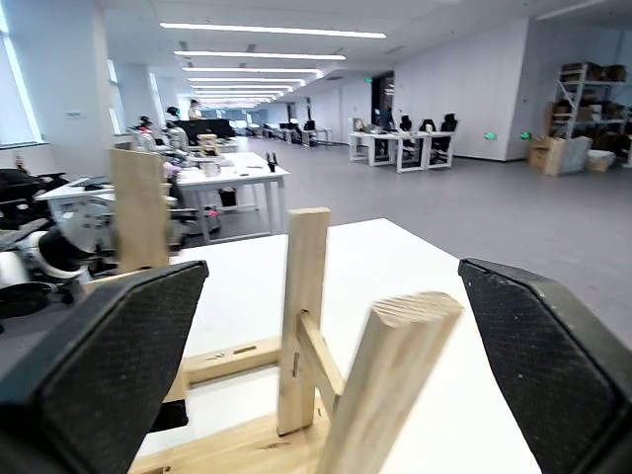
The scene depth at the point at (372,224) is 0.960 metres.
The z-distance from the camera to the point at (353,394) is 0.137 metres.
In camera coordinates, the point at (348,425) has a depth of 0.146 metres.
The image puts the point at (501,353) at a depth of 0.077 metres.
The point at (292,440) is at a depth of 0.294 metres.
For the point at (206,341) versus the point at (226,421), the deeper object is the point at (206,341).
